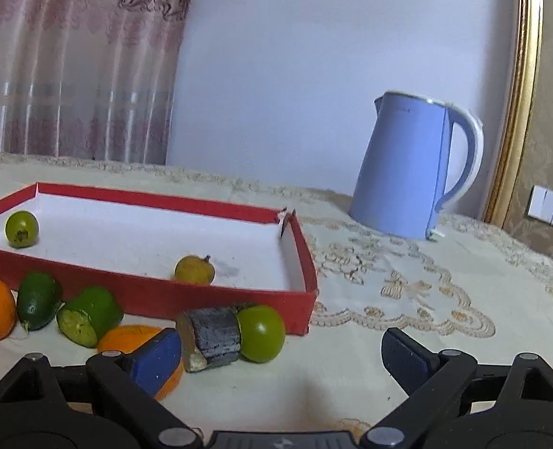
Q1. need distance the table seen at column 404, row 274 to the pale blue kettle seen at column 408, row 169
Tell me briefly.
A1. approx 211 mm

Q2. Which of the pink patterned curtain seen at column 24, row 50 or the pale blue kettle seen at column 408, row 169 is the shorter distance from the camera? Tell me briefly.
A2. The pale blue kettle.

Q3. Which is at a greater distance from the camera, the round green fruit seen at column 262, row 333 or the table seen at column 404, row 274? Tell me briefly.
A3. The table, I'd say.

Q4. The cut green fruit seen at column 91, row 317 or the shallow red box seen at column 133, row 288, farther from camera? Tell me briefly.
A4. Farther: the shallow red box

